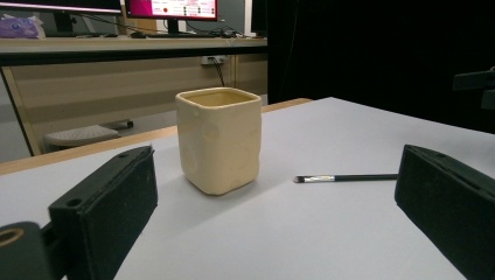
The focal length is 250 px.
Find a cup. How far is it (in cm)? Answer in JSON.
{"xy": [218, 140], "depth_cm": 26.8}
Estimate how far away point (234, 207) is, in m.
0.28
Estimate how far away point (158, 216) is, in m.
0.27
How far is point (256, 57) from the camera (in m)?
1.88
